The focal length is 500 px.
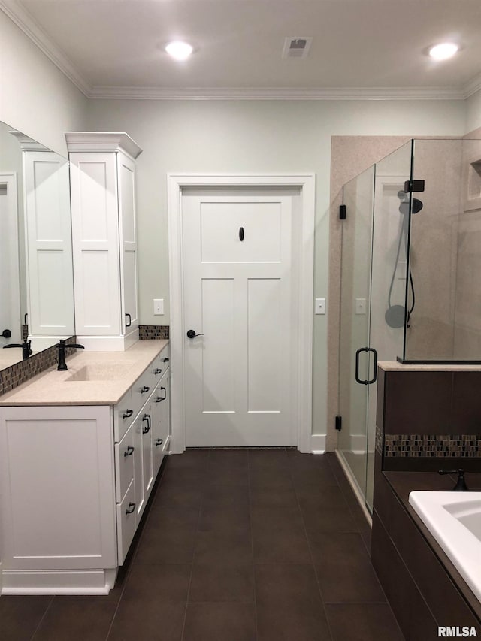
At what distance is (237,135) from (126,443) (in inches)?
92.6

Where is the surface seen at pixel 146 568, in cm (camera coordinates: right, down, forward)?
(-46, 121, 246)

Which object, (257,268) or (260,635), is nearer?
(260,635)

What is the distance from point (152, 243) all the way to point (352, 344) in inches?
64.0

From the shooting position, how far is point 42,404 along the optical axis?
2195mm

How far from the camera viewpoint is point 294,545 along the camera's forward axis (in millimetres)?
2672

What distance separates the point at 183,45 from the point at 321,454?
9.62 feet

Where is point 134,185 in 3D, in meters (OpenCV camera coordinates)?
(-0.77, -0.98, 3.66)

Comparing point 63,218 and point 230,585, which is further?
point 63,218

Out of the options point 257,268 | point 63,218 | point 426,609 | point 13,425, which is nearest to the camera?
point 426,609

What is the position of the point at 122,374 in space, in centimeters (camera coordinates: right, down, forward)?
(-65, 30, 278)

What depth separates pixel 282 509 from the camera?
9.97 feet

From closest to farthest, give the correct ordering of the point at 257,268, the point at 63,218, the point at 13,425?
the point at 13,425
the point at 63,218
the point at 257,268

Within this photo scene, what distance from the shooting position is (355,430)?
3303 mm

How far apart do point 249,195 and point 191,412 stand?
1.74m

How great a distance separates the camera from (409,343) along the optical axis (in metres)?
2.37

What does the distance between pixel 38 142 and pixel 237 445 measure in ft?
8.43

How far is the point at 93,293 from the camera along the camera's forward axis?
3361mm

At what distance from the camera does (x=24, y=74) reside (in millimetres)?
2580

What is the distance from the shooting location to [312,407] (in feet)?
12.7

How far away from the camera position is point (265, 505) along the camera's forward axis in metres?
3.09

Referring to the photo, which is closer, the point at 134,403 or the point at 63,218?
the point at 134,403

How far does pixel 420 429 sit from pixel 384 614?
80cm
